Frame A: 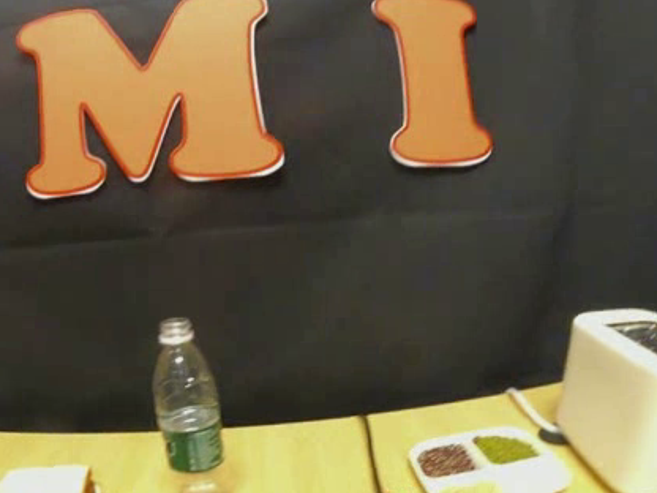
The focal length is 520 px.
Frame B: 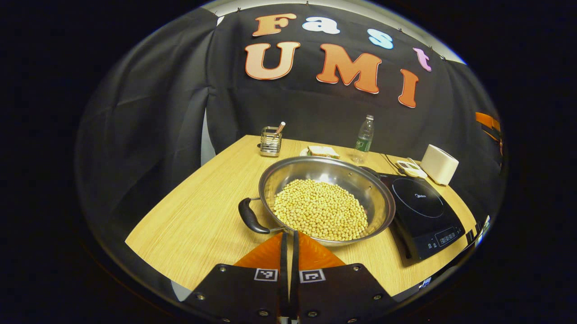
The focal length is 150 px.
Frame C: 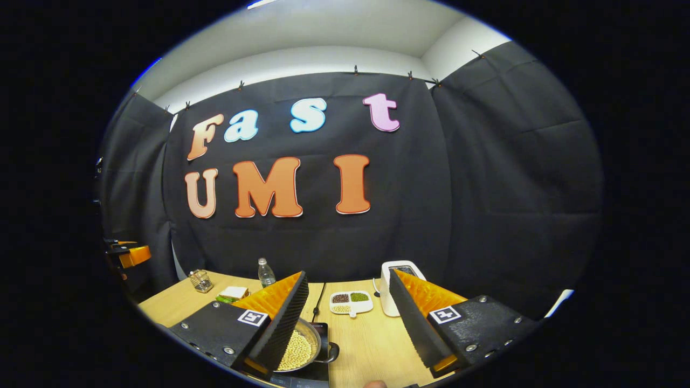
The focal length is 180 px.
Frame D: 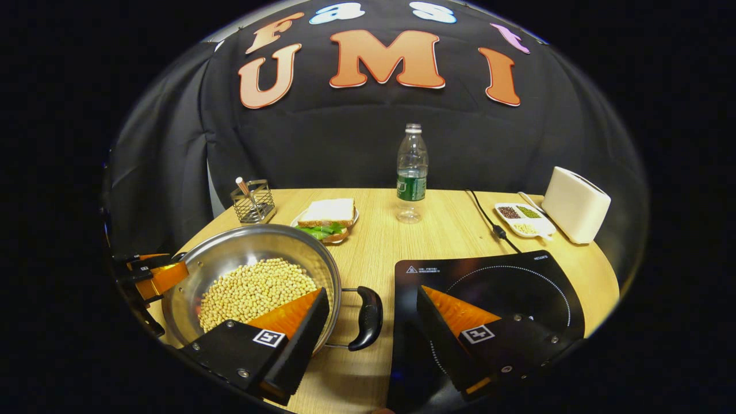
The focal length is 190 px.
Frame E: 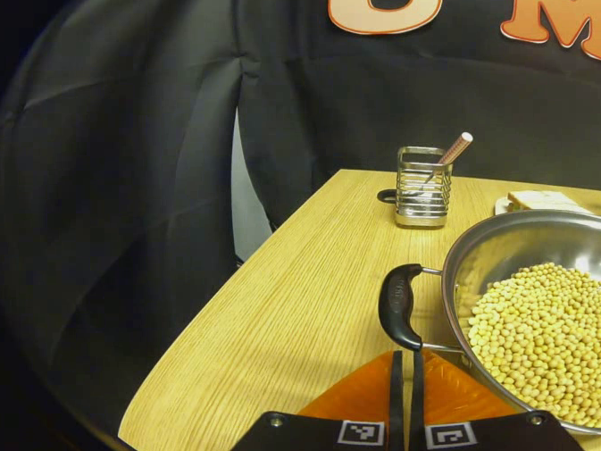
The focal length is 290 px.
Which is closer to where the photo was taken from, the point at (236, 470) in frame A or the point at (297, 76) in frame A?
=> point at (236, 470) in frame A
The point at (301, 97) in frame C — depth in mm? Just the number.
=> 763
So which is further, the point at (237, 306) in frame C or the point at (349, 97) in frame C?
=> point at (349, 97) in frame C
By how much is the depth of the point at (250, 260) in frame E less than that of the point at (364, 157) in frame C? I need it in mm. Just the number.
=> 450
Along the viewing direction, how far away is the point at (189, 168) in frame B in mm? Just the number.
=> 677
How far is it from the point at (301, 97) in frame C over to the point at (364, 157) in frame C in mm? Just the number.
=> 522
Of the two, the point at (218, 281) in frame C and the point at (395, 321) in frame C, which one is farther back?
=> point at (218, 281) in frame C
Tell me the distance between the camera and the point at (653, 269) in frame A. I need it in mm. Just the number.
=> 747
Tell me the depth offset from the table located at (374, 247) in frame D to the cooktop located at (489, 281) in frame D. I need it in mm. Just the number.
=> -140
